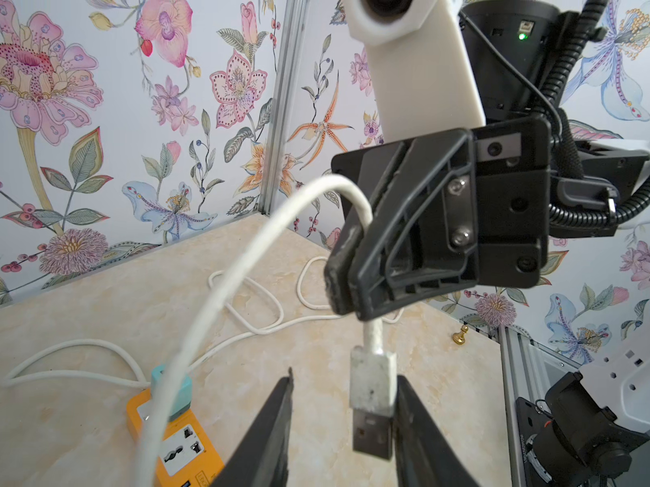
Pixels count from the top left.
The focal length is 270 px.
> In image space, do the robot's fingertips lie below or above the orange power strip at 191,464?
above
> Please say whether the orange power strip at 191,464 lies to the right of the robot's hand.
no
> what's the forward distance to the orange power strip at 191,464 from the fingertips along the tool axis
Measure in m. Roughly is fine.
approximately 0.09 m
